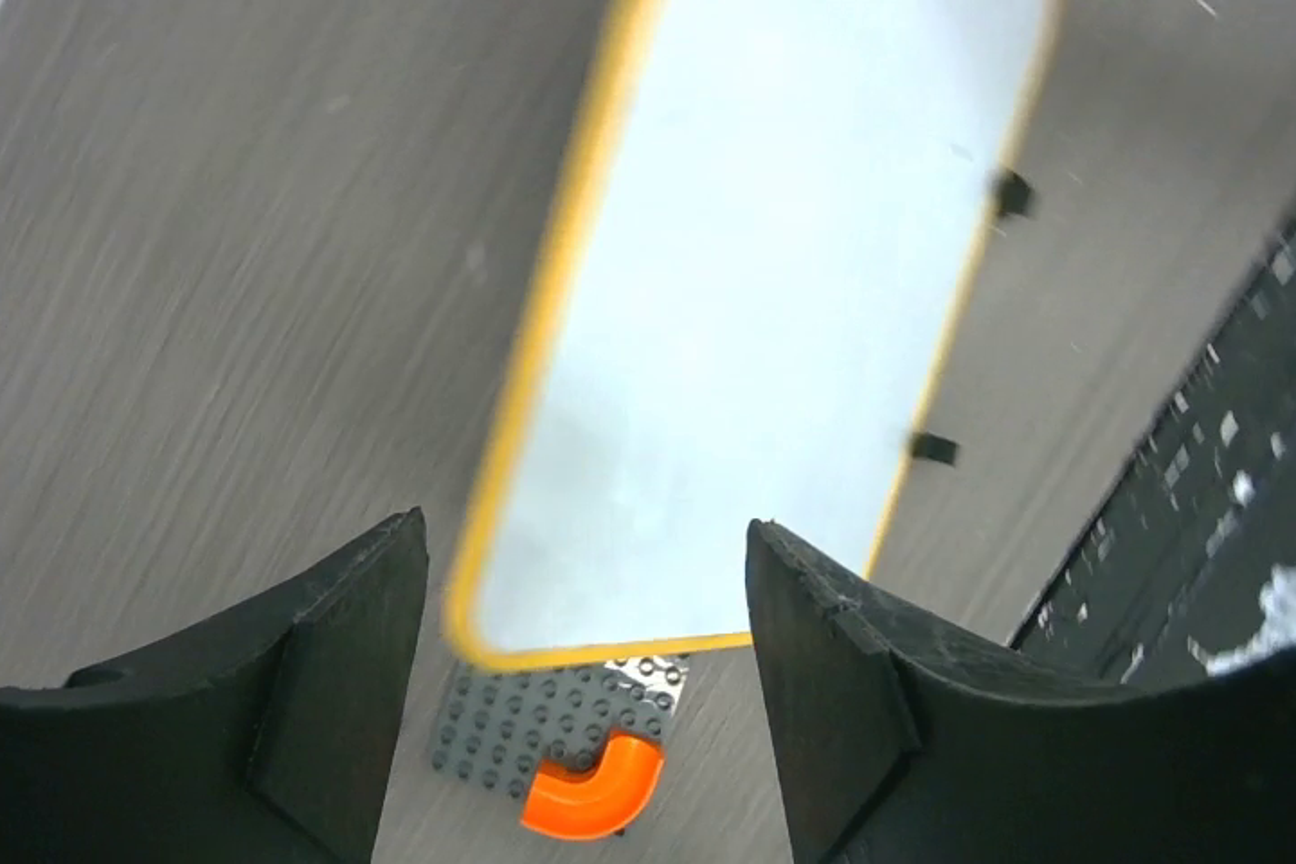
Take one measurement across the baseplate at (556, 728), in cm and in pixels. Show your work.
Physical span ≈ 13.9 cm
Endpoints: (435, 734), (670, 723)
Apparent span = √((670 − 435)² + (734 − 723)²) = 235 px
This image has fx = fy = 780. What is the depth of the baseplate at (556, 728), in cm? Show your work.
Distance from the camera = focal length × physical span ÷ apparent span = 780 × 13.9 ÷ 235 = 46.1 cm
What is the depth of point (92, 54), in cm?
46.1
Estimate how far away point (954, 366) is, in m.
0.44
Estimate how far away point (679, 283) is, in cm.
24.4
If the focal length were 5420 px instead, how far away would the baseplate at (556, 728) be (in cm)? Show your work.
Distance from the camera = focal length × physical span ÷ apparent span = 5420 × 13.9 ÷ 235 = 320.6 cm
